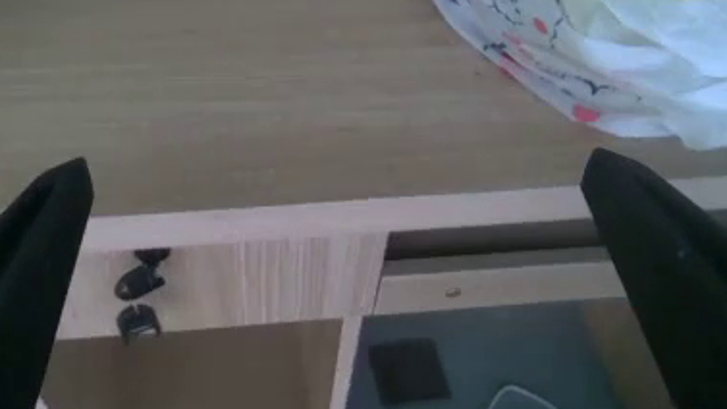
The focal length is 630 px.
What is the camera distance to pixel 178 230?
313 millimetres

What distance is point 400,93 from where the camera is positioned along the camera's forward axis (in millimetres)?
386

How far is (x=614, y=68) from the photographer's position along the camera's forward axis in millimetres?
338

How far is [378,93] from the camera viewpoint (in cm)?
38.4

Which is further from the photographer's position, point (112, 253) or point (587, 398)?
point (587, 398)

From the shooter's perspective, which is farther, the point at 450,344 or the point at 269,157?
the point at 450,344

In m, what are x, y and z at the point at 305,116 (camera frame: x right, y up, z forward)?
(-0.033, 0.051, 0.365)

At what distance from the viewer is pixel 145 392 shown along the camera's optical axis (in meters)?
0.771

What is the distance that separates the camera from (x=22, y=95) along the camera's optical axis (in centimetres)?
35.1

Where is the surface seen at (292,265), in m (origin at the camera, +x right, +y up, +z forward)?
(-0.042, -0.036, 0.376)

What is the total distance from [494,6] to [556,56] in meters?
0.047

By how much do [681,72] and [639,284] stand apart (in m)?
0.242

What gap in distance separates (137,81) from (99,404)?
0.435 metres

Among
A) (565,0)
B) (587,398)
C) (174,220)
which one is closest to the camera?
(174,220)

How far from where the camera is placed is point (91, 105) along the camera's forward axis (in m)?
0.352

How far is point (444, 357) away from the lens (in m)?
1.004

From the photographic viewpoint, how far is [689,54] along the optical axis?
31.8cm

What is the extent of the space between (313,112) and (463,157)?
8.8cm

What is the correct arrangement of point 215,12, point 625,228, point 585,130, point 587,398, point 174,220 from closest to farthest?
point 625,228 → point 174,220 → point 585,130 → point 215,12 → point 587,398

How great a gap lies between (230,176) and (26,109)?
0.132 meters

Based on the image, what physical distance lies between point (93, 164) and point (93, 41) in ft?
0.366

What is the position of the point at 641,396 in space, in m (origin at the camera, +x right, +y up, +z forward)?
(0.394, -0.275, 0.969)
